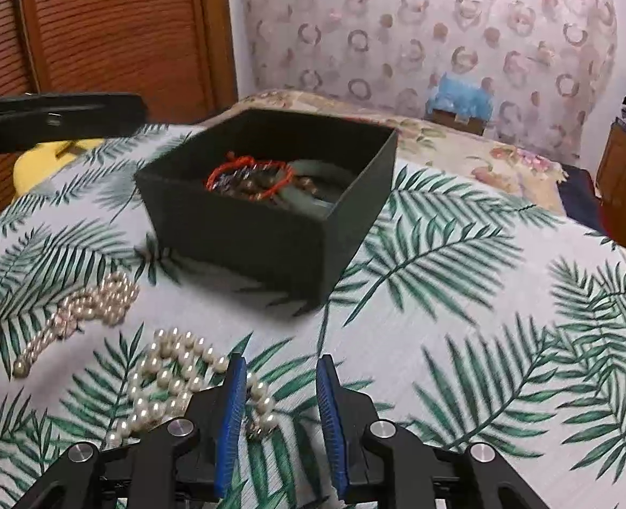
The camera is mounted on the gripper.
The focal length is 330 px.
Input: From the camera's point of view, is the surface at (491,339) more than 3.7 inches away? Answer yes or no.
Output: yes
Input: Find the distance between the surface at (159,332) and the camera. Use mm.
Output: 145
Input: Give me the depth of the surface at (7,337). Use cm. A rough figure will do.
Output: 15
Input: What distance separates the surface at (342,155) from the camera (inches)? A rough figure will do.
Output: 10
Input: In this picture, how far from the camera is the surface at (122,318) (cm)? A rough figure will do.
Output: 17
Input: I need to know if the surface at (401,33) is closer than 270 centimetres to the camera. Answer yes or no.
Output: yes
